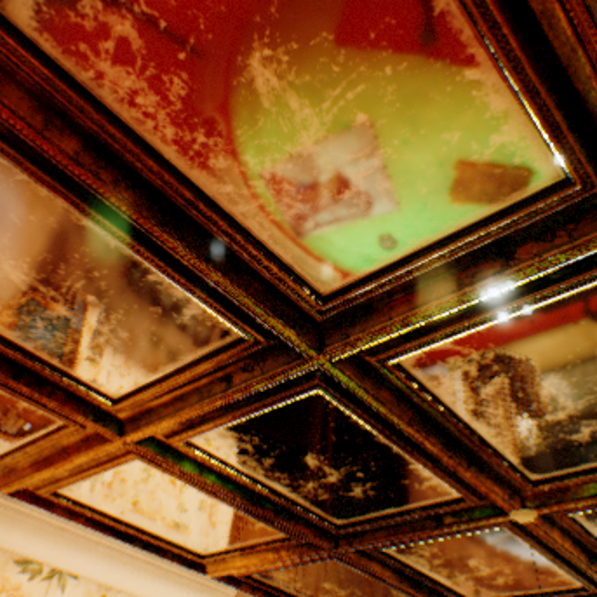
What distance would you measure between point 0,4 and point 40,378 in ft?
4.46

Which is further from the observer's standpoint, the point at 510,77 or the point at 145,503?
the point at 145,503

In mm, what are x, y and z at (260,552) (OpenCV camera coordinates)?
(-227, 1433, 3277)

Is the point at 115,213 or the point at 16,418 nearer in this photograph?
the point at 115,213

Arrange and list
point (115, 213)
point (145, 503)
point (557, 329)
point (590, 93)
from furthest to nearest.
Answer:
point (145, 503), point (557, 329), point (115, 213), point (590, 93)

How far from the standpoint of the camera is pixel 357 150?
124 cm

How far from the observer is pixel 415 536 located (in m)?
2.82

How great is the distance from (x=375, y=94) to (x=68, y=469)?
7.41 feet

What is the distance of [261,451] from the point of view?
93.5 inches

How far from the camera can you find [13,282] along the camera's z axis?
5.42 ft

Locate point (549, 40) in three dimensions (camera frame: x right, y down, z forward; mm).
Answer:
(462, -480, 1017)

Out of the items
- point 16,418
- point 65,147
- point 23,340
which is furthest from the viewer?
point 16,418

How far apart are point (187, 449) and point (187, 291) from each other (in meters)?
1.00

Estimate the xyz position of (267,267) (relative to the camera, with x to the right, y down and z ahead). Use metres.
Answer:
(-0.09, -0.09, 1.51)

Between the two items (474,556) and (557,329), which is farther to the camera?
(474,556)

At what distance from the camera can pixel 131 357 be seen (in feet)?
6.28

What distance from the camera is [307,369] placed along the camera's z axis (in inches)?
71.2

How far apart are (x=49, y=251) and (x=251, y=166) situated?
67 cm

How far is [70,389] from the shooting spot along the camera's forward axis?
81.7 inches

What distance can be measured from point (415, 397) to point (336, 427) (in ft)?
1.24

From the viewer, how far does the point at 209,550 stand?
11.0 ft

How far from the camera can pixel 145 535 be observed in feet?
10.4

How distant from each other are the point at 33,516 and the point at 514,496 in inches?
94.1
